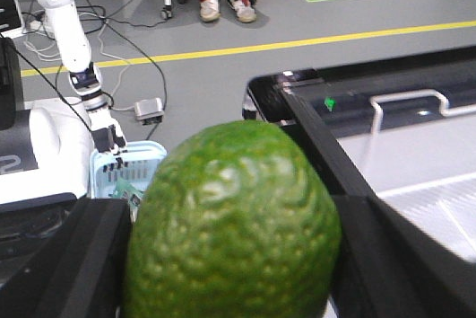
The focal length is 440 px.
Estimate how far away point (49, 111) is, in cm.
147.3
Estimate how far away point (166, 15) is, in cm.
281.1
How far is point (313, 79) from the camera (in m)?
0.65
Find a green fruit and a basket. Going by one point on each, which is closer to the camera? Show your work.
Green fruit: pixel (234, 242), depth ~ 9.0 cm
Basket: pixel (141, 156), depth ~ 128.3 cm
Compare the depths: 9.0 < 128.3
Answer: green fruit
